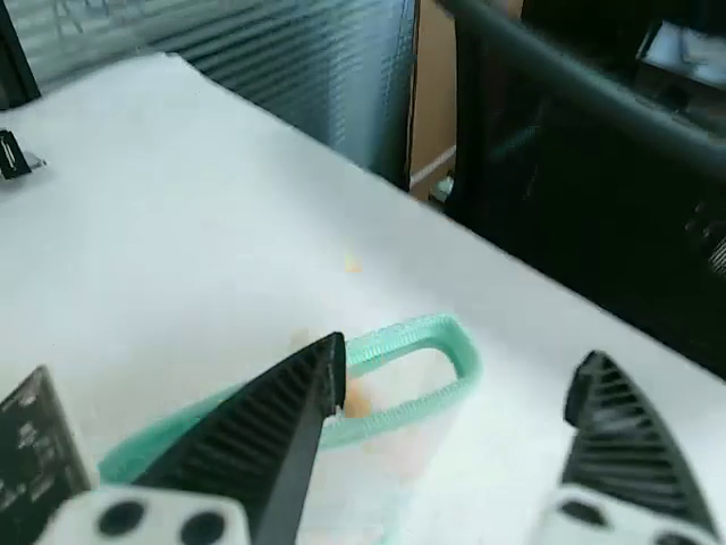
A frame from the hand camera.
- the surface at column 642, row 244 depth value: 18.1 in.
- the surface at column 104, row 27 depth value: 25.9 in.
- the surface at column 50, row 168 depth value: 20.5 in.
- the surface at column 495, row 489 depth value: 13.7 in.
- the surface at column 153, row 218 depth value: 19.2 in.
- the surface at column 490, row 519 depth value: 13.2 in.
